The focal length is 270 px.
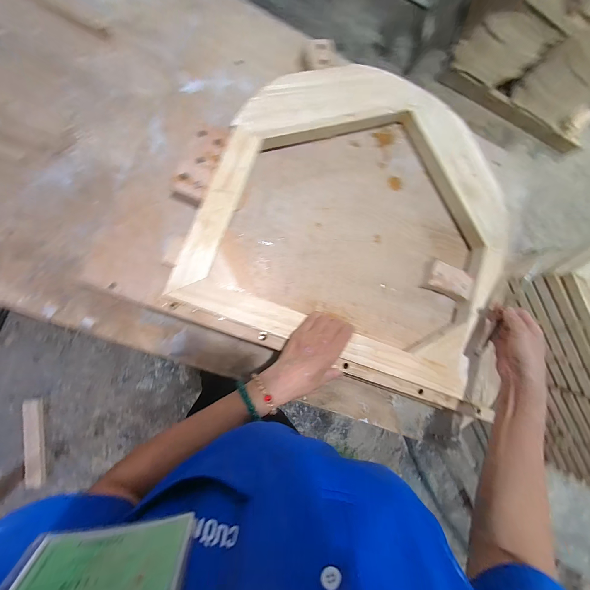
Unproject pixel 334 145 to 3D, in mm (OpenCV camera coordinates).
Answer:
(68, -257, 472)

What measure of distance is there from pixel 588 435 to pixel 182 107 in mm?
1768

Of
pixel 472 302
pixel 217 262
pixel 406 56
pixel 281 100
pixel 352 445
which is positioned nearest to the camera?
pixel 217 262

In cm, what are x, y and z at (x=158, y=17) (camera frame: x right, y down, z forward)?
(-22.4, -45.7, 45.1)

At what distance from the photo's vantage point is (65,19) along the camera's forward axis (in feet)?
1.391

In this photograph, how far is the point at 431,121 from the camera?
490 millimetres

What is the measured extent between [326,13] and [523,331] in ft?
5.833

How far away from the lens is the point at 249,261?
435 mm

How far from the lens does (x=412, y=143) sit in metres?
0.513

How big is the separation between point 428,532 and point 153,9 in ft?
2.555

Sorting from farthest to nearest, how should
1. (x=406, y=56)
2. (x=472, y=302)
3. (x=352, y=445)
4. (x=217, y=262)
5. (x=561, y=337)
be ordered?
(x=406, y=56) → (x=352, y=445) → (x=561, y=337) → (x=472, y=302) → (x=217, y=262)

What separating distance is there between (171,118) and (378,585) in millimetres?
581

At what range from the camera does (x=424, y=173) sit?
51.8 centimetres

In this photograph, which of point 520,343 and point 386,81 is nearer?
point 520,343

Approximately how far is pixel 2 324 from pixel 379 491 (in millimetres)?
1333

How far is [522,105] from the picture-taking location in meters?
1.478

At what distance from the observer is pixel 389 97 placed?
0.466 m

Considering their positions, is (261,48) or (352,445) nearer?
(261,48)

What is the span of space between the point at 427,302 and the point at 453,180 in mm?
221

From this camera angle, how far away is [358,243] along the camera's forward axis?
19.13 inches

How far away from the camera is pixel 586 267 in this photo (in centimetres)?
91.8

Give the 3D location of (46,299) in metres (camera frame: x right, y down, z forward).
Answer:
(-0.352, 0.007, 0.388)

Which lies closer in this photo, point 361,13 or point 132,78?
point 132,78
